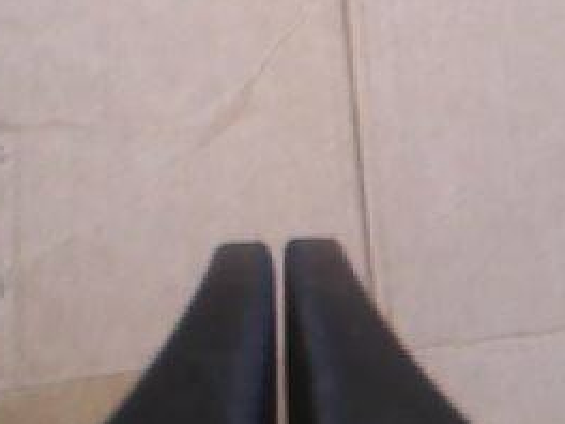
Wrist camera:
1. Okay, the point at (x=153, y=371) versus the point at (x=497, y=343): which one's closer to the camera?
the point at (x=153, y=371)
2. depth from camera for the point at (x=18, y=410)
approx. 25.4 cm
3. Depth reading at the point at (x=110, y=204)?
approx. 26.5 cm
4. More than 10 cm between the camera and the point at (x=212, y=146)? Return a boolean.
true
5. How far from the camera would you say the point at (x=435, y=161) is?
approx. 27.6 cm
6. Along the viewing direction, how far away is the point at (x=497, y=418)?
approx. 27.4 cm
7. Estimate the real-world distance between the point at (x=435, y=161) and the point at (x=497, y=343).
approx. 4.7 cm
